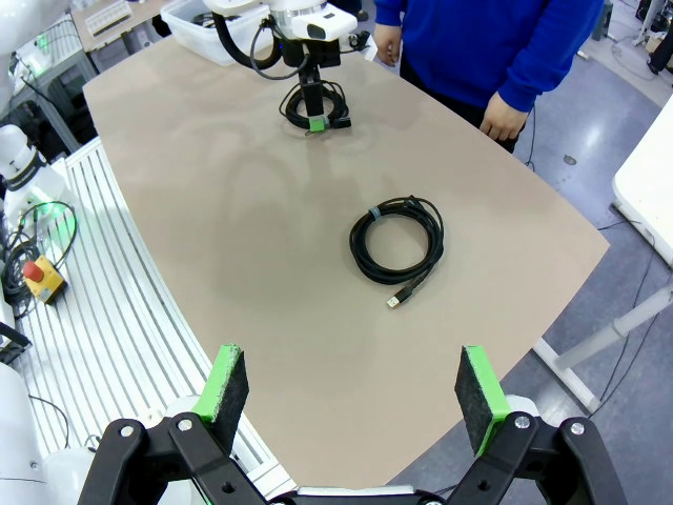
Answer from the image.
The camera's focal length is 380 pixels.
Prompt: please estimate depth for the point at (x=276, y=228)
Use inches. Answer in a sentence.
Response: The distance from the camera to the point at (x=276, y=228) is 22.2in.

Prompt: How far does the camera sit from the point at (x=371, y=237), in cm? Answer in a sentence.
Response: The point at (x=371, y=237) appears at a camera distance of 55.0cm.

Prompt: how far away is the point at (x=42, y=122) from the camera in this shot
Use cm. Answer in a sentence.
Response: The point at (x=42, y=122) is at a depth of 196.2cm.

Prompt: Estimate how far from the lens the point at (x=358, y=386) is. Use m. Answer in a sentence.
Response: From the lens, the point at (x=358, y=386) is about 0.446m away.

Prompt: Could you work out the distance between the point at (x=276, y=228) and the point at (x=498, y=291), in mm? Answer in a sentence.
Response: The point at (x=276, y=228) and the point at (x=498, y=291) sit about 338mm from each other.

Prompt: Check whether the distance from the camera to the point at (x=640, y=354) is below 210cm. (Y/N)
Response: Y

